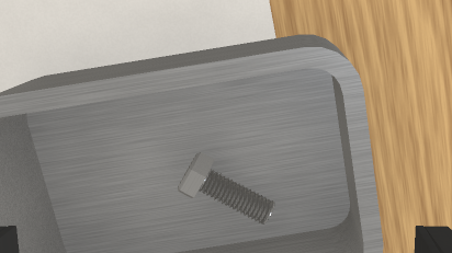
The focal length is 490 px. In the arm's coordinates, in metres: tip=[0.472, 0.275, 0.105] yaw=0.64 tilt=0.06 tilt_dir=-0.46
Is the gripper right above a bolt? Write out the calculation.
Bolt: pixel (224, 190)
Spot straight below the gripper: (237, 152)
Gap right in the picture ≈ -0.004 m
Gap up in the picture ≈ -0.011 m
Picture right, in the arm's axes = (cos(yaw), sin(yaw)) = (cos(0.64), sin(0.64)) = (0.802, 0.597)
Picture up, in the arm's axes = (-sin(yaw), cos(yaw)) = (-0.597, 0.802)
Move = gap right × picture right + gap up × picture up = -0.004 × (0.802, 0.597) + (-0.011) × (-0.597, 0.802) = (0.003, -0.011) m
Goal = tip + move = (0.472, 0.275) + (0.003, -0.011) = (0.475, 0.264) m
Length of the move = √(0.003² + (-0.011)²) = 0.011 m
Lined up (within 0.02 m)? 0.011 < 0.02, so yes
